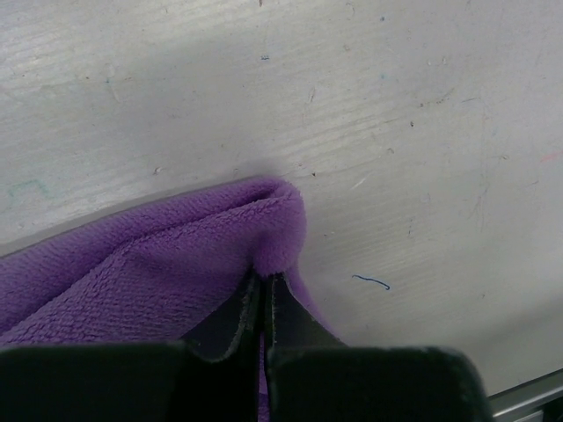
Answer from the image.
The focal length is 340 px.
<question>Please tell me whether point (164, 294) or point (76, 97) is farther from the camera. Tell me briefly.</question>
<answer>That would be point (164, 294).</answer>
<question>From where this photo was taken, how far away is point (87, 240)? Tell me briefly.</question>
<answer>It's 12.7 cm away.</answer>
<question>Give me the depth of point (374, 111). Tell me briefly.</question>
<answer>Estimated at 13.7 cm.</answer>
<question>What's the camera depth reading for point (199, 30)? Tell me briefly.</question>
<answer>It's roughly 11.3 cm from the lens.</answer>
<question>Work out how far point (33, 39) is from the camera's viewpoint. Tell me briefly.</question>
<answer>Somewhere near 10.5 cm.</answer>
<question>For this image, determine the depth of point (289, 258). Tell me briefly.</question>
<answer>About 13.7 cm from the camera.</answer>
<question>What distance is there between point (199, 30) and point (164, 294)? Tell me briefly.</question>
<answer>About 9.8 cm, straight-line.</answer>
